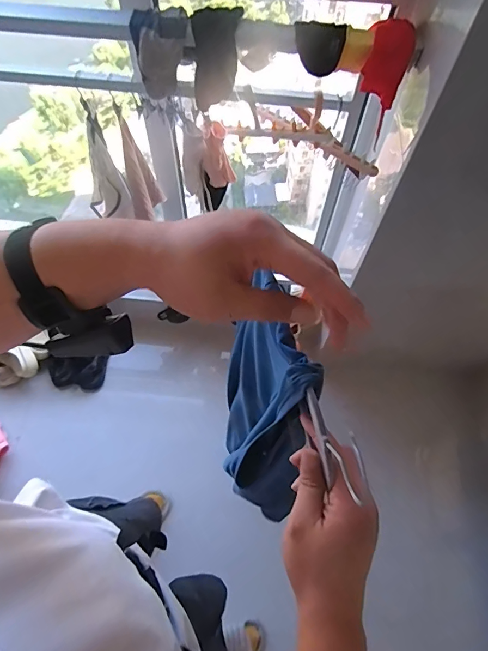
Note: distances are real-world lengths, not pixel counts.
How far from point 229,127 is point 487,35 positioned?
54.9cm

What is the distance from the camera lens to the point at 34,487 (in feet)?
1.915

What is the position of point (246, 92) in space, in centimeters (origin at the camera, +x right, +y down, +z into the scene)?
(0.7, -52.5, 93.3)

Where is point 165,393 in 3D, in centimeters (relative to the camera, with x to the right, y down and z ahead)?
(-42.7, 37.1, 224.0)

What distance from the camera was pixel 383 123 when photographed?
89.1 centimetres

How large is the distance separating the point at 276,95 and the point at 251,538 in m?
1.502

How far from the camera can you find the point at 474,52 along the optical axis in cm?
78.7

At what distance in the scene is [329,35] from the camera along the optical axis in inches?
30.95

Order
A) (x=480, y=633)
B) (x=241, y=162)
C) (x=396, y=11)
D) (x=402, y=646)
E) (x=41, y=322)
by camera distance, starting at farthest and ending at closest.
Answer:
1. (x=402, y=646)
2. (x=480, y=633)
3. (x=241, y=162)
4. (x=396, y=11)
5. (x=41, y=322)

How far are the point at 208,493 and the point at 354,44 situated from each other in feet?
5.308

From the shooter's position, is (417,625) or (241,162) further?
(417,625)

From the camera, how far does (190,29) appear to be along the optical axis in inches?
32.28

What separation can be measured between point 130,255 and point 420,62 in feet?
2.730

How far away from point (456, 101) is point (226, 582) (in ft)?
5.358

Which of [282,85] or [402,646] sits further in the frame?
[402,646]

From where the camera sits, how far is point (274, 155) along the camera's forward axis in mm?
1054

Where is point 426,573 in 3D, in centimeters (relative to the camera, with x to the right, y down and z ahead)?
(75.6, 102.7, 171.4)

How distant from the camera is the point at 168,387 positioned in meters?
2.275

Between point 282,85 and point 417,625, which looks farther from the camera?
point 417,625

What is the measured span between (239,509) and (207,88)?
149.0cm

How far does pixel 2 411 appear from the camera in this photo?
1643 mm

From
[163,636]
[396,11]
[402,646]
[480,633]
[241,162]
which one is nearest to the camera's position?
[163,636]

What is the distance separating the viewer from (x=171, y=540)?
1629mm
